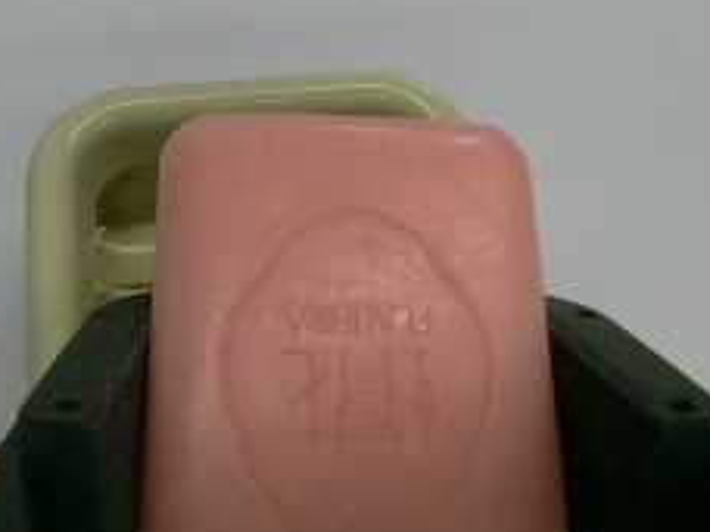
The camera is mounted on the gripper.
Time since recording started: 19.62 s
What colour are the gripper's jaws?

Black or very dark

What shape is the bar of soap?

Rectangular with rounded corners

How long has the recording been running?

The recording has been running for 19.62 seconds.

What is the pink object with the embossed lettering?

It is a bar of soap.

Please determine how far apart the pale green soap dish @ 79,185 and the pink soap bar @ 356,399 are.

I get 7.2 cm.

